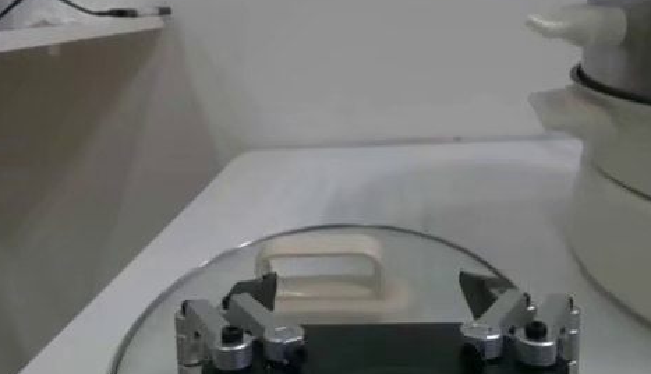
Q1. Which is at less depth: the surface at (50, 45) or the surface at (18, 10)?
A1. surface at (50, 45)

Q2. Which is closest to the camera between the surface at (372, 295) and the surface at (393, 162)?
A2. surface at (372, 295)

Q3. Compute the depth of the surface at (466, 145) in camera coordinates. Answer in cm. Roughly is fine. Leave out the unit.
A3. 64

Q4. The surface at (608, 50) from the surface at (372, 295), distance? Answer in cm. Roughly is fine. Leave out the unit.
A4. 21

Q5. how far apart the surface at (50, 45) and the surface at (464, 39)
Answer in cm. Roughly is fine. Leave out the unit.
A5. 50

